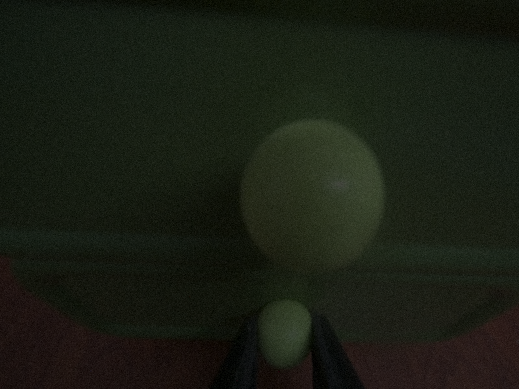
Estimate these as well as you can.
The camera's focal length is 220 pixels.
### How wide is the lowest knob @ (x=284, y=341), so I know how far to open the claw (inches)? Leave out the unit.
0.8

